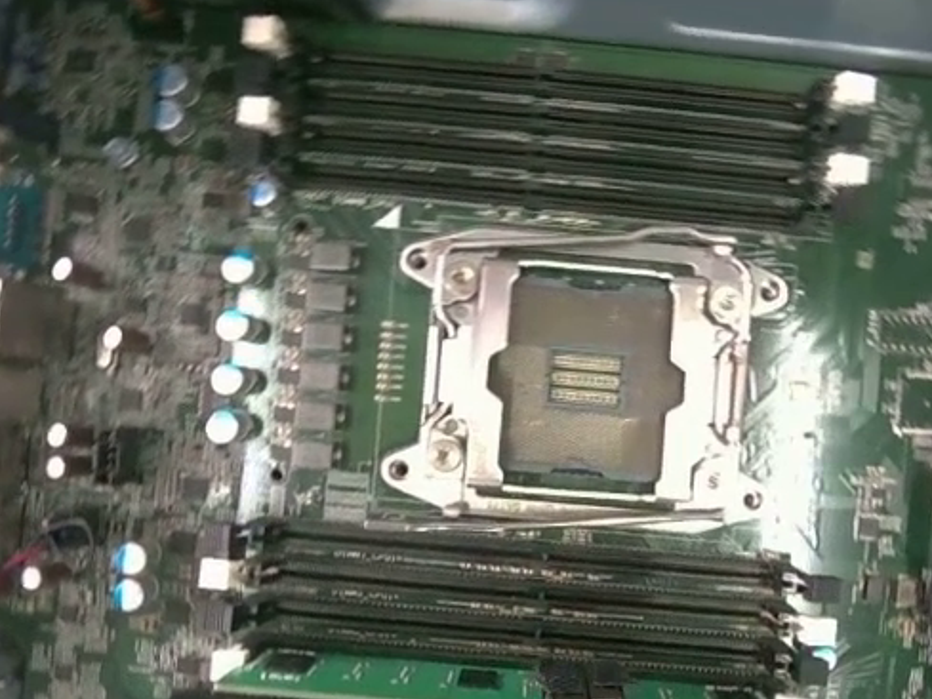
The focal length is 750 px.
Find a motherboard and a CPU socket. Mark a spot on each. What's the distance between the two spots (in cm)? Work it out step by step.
Motherboard: at (486, 359), depth ≈ 19.3 cm
CPU socket: at (584, 397), depth ≈ 19.9 cm
Difference in the image plane ≈ 2.7 cm
Depth difference = 19.9 − 19.3 = 0.6 cm
Straight-line distance = √(difference in the image plane² + depth difference²) = √(2.7² + 0.6²) = 2.8 cm
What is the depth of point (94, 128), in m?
0.20
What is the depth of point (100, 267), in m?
0.20
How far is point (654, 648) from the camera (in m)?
0.20
